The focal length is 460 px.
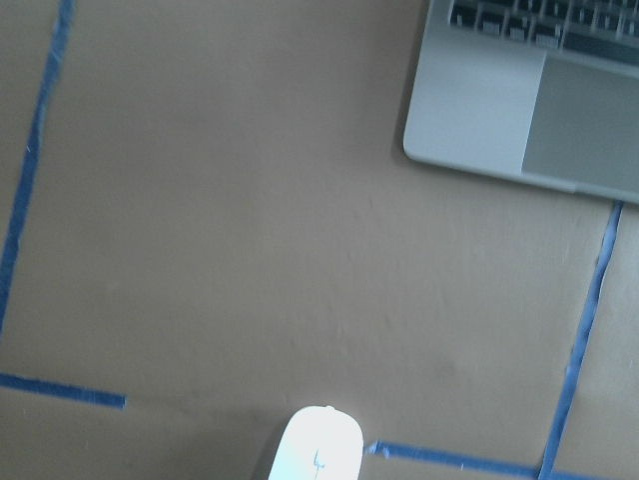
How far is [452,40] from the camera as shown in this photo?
313 mm

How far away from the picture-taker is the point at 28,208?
0.298 metres

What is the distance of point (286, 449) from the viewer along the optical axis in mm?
301

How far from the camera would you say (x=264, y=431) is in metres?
0.321

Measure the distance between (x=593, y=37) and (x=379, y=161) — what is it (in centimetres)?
17.3

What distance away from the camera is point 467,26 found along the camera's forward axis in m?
0.313

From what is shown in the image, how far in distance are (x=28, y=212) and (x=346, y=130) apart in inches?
8.42

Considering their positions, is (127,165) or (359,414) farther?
(359,414)

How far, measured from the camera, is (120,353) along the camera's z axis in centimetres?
30.9

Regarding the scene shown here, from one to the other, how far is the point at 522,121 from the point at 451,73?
60 millimetres

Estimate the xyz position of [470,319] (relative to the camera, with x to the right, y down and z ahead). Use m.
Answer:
(0.107, 0.054, 0.329)

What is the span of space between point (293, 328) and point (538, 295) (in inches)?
6.95

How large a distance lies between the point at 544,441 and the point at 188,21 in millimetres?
383

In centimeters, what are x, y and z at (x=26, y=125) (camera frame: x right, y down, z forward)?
(-18.7, -7.5, 29.5)

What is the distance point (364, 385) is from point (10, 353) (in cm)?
23.7

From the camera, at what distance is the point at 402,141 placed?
31.7 cm

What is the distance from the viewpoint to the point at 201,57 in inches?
11.88

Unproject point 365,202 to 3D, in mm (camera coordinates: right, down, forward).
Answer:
(31, -27, 317)

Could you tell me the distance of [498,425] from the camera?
13.21 inches

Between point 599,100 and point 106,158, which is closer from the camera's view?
point 106,158
